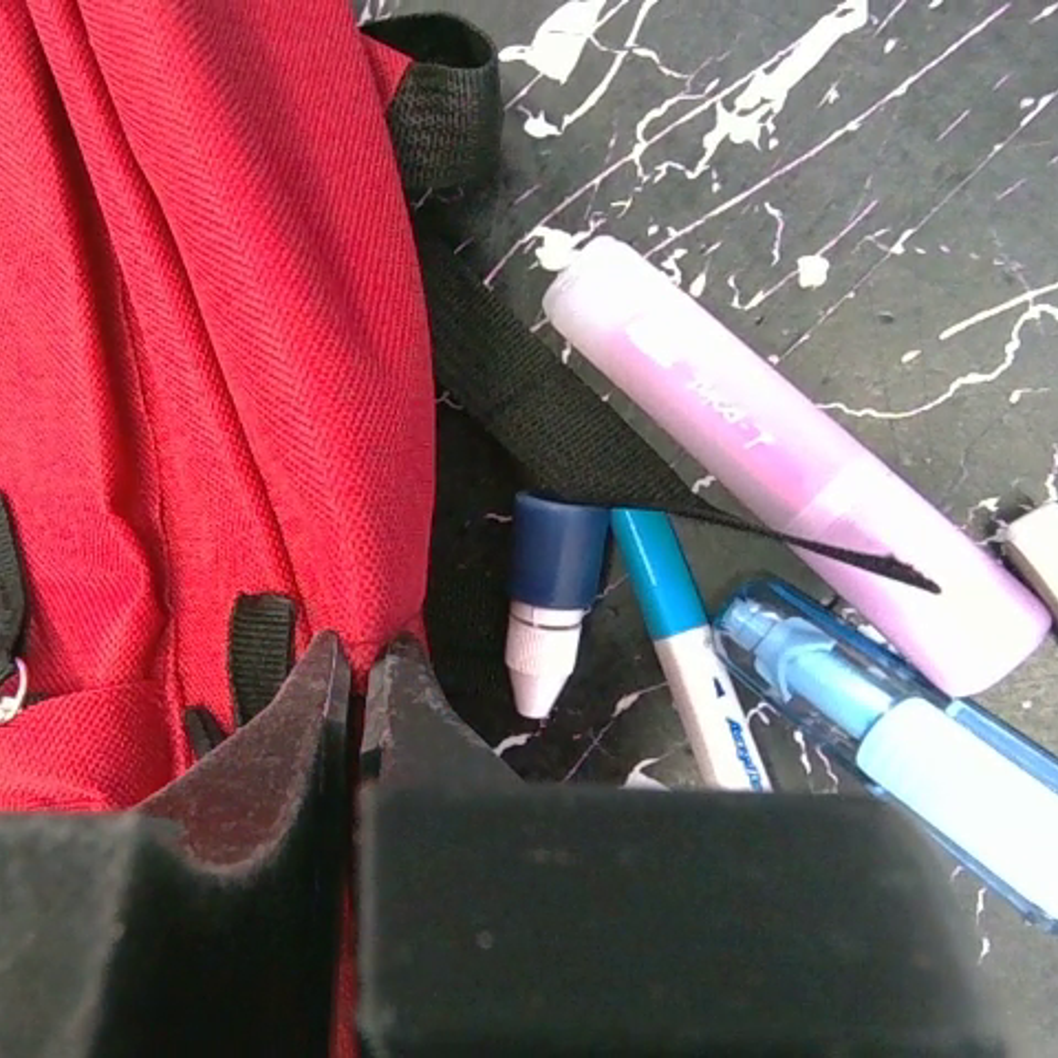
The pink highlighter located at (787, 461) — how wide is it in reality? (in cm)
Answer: 2.3
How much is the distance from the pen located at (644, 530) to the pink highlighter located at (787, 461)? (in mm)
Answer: 34
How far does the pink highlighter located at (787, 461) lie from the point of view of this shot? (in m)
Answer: 0.187
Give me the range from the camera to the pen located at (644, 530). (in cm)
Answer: 20.7
